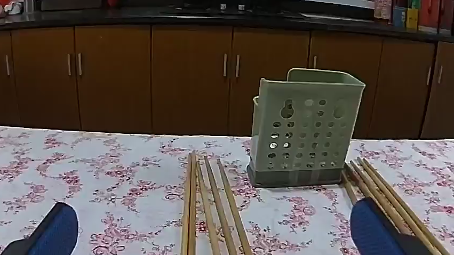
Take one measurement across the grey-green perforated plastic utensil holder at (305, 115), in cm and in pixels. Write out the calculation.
Real span: about 15.3 cm
Edges: (301, 185), (311, 68)
Span in the image = sqrt((311 - 301)^2 + (185 - 68)^2) = 117 px
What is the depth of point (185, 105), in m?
1.577
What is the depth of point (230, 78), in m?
1.540
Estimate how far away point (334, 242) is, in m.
0.305
